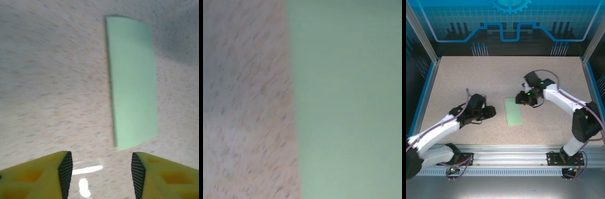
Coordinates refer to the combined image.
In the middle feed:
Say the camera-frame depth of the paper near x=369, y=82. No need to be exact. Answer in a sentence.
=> The camera sees the paper near x=369, y=82 at a depth of 19 cm.
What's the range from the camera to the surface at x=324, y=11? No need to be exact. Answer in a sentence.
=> In this image, the depth of the surface at x=324, y=11 is roughly 20 cm.
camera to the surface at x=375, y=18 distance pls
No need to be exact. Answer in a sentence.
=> Along the camera's viewing axis, the surface at x=375, y=18 is 18 cm out.
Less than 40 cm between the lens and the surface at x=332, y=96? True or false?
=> True.
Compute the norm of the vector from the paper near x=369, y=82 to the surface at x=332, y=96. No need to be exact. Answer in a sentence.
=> The actual distance between the paper near x=369, y=82 and the surface at x=332, y=96 is close to 3 cm.
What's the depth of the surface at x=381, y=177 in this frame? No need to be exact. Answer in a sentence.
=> The surface at x=381, y=177 has a depth from the camera of 20 cm.
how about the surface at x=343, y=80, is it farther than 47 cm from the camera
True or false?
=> False.
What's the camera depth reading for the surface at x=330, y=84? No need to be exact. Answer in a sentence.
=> In this image, the depth of the surface at x=330, y=84 is roughly 20 cm.
